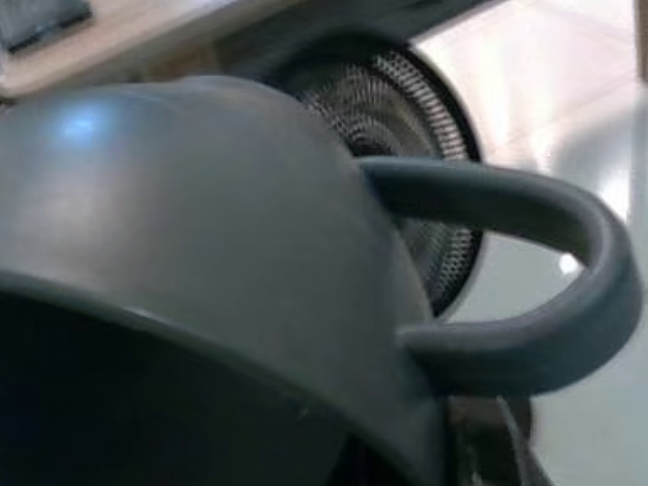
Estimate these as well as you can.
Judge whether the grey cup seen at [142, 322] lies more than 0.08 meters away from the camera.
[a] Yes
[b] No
b
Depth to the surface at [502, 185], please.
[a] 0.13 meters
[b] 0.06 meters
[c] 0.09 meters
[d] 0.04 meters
c
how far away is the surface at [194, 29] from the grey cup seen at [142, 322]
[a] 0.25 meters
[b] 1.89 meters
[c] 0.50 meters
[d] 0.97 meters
c
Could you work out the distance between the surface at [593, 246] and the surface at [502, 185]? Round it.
0.02 meters
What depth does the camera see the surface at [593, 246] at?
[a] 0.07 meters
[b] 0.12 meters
a
